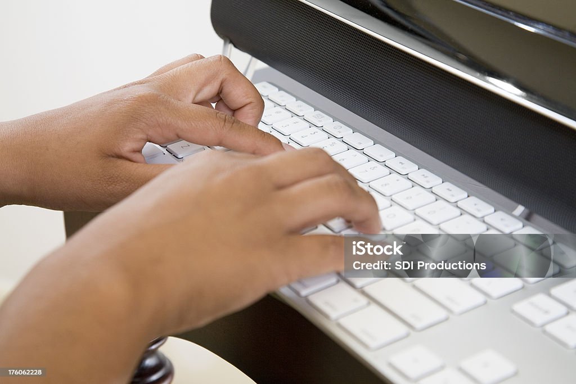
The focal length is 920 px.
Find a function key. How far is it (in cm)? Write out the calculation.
Location: (476, 207)
Edges: (458, 202), (494, 211)
Size in pixels = √((494 − 458)² + (211 − 202)²) = 37 px
Actual size ≈ 1.6 cm
Depth = focal length × actual size / size in pixels = 920 × 1.6 / 37 = 39.8 cm
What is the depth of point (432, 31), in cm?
41.8
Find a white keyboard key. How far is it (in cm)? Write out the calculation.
Location: (406, 303)
Edges: (370, 284), (441, 321)
Size in pixels = √((441 − 370)² + (321 − 284)²) = 80 px
Actual size ≈ 3.0 cm
Depth = focal length × actual size / size in pixels = 920 × 3.0 / 80 = 34.5 cm
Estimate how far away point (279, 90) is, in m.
0.500
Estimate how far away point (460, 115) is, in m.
0.414
